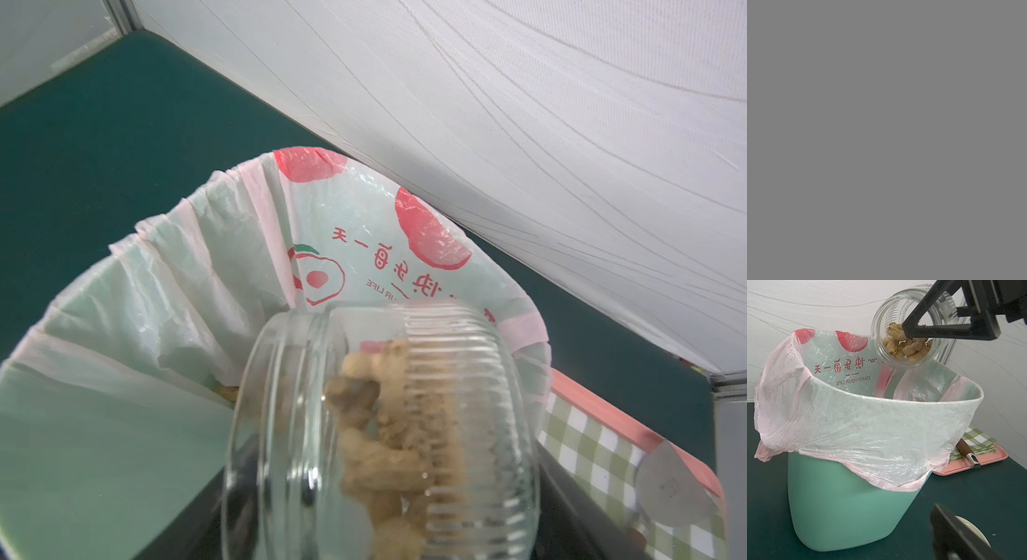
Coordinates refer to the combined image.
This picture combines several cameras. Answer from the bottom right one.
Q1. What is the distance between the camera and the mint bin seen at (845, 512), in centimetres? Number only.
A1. 24.2

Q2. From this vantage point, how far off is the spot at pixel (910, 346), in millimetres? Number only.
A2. 201

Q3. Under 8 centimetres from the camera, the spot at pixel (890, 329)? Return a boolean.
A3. false

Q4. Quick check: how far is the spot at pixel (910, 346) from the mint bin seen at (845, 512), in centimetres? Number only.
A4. 18.9

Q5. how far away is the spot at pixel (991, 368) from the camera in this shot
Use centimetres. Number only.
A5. 79.7

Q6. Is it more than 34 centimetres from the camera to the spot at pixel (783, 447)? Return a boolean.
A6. false

